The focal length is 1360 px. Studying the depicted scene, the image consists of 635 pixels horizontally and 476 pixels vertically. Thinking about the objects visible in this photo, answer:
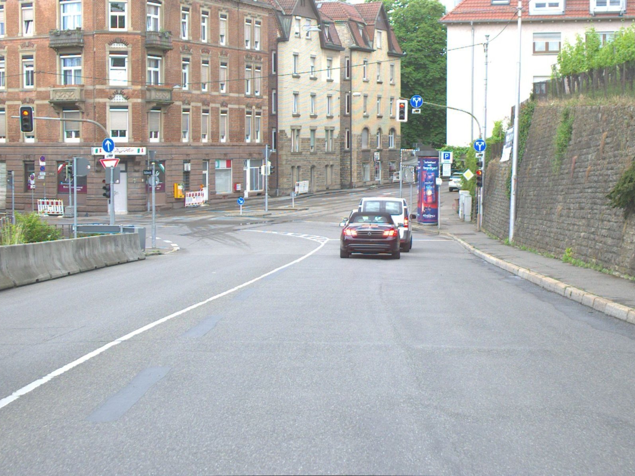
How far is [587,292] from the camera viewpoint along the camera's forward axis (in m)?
23.0

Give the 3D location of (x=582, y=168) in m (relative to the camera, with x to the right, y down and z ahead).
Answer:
(7.16, -1.85, 36.73)

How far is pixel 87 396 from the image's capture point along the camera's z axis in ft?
35.3

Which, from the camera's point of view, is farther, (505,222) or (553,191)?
(505,222)

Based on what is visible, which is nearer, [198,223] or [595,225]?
[595,225]

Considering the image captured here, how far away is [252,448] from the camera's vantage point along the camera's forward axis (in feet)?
28.2

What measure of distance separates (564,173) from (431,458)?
110 ft

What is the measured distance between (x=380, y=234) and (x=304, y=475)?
32.0 m

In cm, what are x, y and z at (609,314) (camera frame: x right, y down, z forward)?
(426, 111, 1984)

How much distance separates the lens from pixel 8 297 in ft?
74.1

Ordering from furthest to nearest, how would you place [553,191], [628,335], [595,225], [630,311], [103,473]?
[553,191] > [595,225] > [630,311] > [628,335] > [103,473]

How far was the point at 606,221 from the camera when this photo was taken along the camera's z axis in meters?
30.9

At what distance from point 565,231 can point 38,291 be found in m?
18.2

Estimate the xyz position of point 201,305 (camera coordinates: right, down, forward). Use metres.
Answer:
(-1.69, 0.98, 19.86)

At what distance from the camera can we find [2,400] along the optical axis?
417 inches

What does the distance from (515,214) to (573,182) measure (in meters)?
17.9

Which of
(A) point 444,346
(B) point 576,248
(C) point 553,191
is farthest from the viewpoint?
(C) point 553,191

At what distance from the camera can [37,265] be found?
27857mm

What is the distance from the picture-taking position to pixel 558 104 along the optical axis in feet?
155

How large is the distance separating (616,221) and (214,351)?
17.2 meters

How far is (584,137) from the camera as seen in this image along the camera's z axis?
38.0 m

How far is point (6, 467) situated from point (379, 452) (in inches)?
91.4
